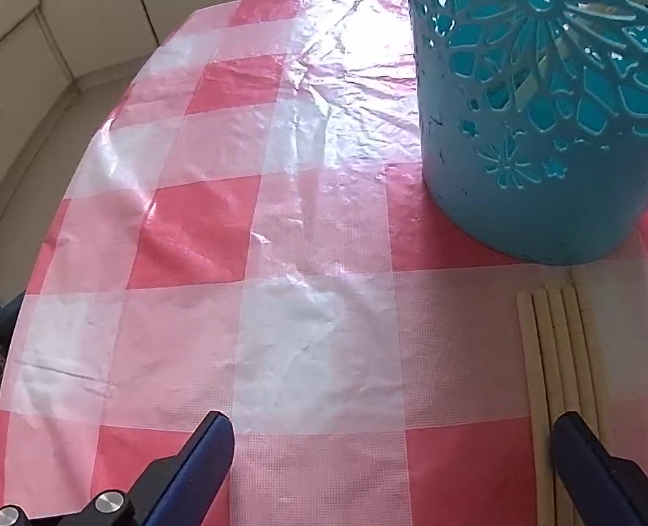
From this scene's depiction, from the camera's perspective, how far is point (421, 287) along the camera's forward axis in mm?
142

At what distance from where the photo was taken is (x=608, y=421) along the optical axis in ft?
0.338

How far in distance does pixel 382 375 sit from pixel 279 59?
205 millimetres

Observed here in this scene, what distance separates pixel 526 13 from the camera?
0.227 feet

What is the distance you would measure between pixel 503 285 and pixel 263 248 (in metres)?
0.091

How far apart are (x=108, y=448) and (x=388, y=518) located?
3.90 inches

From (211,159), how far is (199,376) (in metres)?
0.108

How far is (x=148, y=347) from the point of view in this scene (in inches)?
5.67

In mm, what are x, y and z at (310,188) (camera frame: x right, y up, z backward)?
(-6, 31, -175)

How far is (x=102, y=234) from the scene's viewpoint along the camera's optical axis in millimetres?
179

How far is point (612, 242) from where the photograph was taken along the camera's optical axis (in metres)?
0.127

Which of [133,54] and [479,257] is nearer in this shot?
[479,257]

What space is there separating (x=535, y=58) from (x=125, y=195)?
7.29 inches

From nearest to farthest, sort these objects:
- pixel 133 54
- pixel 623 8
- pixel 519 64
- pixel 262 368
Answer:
pixel 623 8
pixel 519 64
pixel 262 368
pixel 133 54

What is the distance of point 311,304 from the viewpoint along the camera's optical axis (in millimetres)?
144

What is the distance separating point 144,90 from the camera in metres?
0.245

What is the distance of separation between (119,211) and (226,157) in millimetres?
59

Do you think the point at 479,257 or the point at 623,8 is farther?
the point at 479,257

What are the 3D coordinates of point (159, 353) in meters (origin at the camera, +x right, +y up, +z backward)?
(-0.062, -0.032, -0.142)

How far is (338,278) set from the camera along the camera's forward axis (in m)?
0.149

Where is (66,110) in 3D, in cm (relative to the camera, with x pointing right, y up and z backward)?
(-90.1, 53.3, -115.9)

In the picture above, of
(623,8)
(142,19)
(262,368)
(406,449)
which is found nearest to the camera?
(623,8)

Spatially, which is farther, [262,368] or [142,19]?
[142,19]
